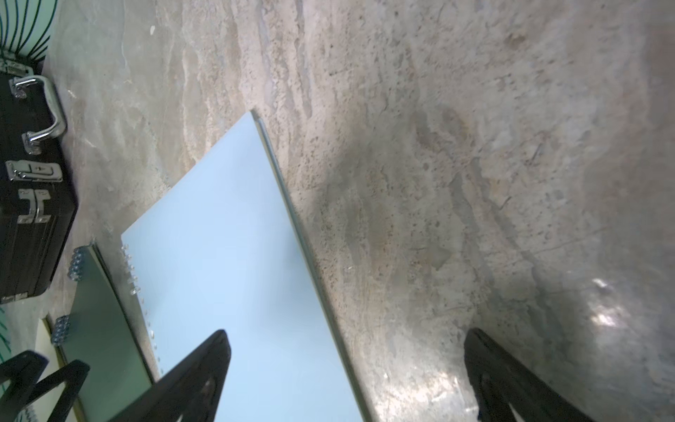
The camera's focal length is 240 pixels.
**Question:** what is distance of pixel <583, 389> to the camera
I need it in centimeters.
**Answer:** 8.4 centimeters.

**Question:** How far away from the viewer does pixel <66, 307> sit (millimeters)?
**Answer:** 324 millimeters.

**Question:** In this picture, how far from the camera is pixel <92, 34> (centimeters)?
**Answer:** 27.3 centimeters.

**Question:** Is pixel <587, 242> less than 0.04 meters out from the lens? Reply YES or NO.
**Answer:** NO.

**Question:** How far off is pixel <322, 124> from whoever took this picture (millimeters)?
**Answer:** 131 millimeters.

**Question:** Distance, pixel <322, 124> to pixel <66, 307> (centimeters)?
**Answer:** 44.7 centimeters.

